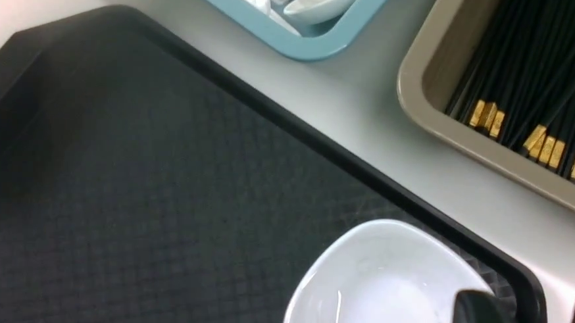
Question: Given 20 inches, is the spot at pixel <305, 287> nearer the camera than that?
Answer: Yes

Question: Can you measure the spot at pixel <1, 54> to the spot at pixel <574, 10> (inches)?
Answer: Close to 16.0 inches.

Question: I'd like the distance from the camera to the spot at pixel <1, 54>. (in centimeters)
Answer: 42.1 centimeters, roughly.

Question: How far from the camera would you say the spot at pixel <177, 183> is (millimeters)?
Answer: Close to 418 millimeters.

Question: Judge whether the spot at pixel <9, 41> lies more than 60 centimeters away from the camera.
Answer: No

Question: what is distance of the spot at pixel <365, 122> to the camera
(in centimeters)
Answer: 42.7 centimeters, roughly.

